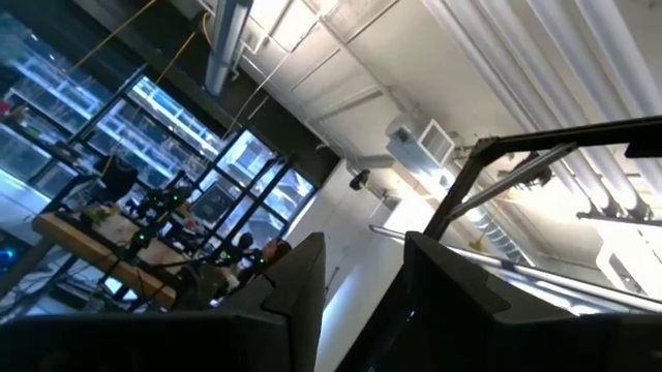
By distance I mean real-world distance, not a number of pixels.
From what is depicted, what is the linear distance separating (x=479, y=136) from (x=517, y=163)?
0.429 m

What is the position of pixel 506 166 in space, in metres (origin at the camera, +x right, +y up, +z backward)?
(1.614, 0.211, -3.136)

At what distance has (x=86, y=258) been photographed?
1.577 m

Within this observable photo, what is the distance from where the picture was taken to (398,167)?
4.609 metres

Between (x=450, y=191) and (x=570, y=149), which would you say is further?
(x=450, y=191)

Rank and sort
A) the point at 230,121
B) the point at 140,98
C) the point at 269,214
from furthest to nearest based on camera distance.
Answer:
the point at 269,214 > the point at 230,121 > the point at 140,98

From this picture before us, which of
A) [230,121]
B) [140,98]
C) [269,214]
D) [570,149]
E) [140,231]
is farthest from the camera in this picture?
[269,214]

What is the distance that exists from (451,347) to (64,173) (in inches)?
184.46

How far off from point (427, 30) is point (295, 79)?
91.51 inches

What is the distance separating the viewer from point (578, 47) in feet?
4.582

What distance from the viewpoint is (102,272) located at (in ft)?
5.254

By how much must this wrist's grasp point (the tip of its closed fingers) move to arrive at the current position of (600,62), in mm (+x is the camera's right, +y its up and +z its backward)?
(1157, 576, -1346)

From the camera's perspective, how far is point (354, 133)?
4.787 m

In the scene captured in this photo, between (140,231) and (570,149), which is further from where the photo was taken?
(140,231)

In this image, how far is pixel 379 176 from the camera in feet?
17.635

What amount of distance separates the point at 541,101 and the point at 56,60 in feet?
15.906

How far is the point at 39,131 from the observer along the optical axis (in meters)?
3.666

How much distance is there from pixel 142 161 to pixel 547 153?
4.500 m

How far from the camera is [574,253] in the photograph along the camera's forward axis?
354.1cm

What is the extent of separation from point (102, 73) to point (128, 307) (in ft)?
10.061

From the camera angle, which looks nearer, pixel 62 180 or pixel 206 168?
pixel 62 180

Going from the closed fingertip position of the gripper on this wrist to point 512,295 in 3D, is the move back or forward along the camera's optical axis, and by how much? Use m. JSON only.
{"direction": "back", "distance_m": 0.045}

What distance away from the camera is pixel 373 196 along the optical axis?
5.773 metres

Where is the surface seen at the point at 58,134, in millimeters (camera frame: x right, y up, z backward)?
(-3126, 618, -3755)

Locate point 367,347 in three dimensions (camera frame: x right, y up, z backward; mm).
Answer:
(70, -332, -700)

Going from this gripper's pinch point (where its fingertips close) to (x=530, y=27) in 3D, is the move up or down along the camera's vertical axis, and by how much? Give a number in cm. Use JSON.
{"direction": "up", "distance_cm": 76.1}

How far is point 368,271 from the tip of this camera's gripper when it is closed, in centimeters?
530.0
